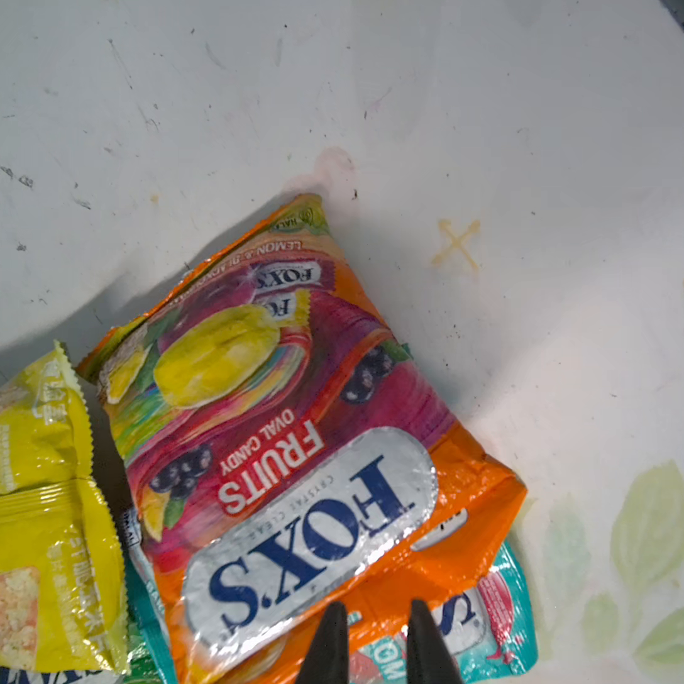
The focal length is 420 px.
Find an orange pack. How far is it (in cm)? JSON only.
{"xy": [316, 487], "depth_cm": 14.4}
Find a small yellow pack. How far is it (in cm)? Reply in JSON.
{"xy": [18, 558], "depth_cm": 17.4}
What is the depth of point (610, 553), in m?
0.185
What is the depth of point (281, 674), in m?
0.133
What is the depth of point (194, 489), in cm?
15.3
